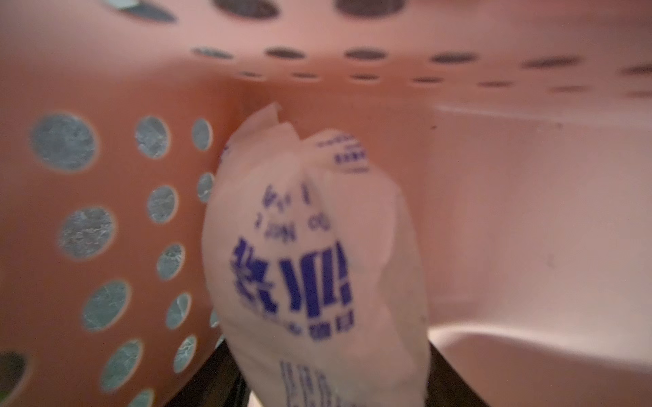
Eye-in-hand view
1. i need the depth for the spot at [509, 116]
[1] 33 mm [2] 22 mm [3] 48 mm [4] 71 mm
[4]
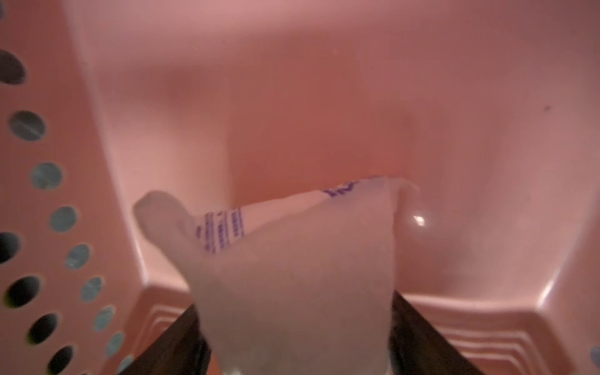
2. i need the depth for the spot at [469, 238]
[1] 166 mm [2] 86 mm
[2]
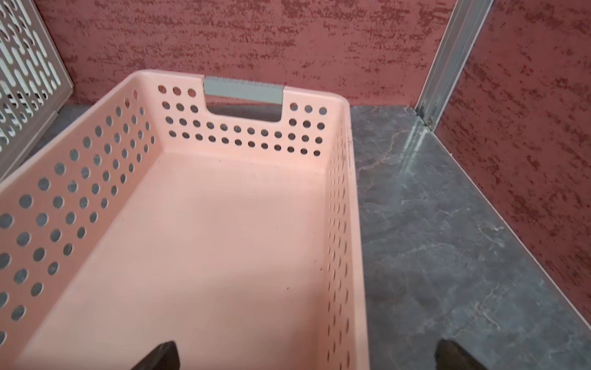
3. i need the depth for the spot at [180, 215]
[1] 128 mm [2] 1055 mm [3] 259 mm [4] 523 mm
[3]
